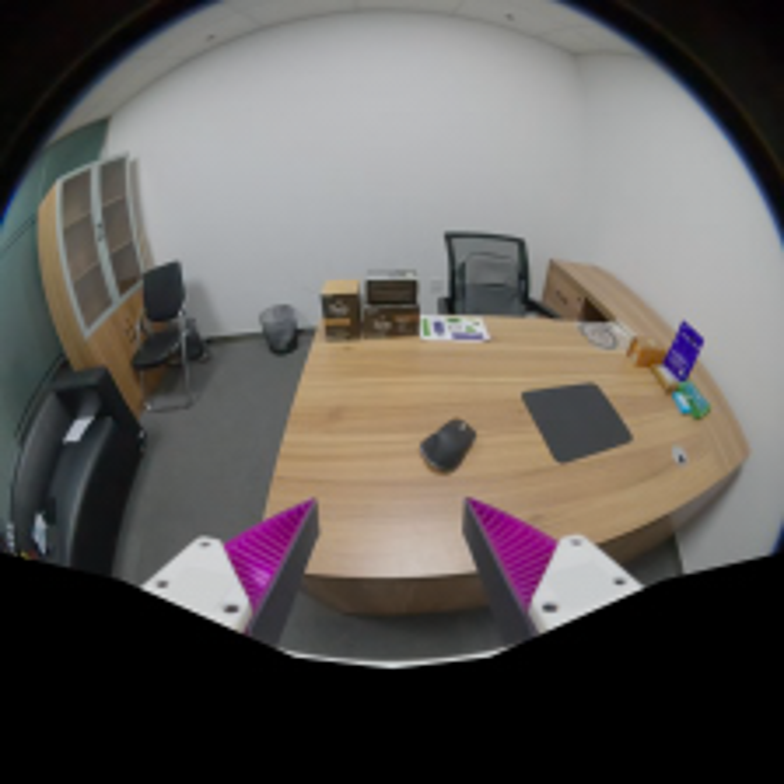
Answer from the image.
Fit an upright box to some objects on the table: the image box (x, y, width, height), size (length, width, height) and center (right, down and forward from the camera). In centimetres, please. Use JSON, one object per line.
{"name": "black computer mouse", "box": [420, 420, 56, 52], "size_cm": [10.9, 7.5, 4.7], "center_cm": [10.5, 9.6, 54.1]}

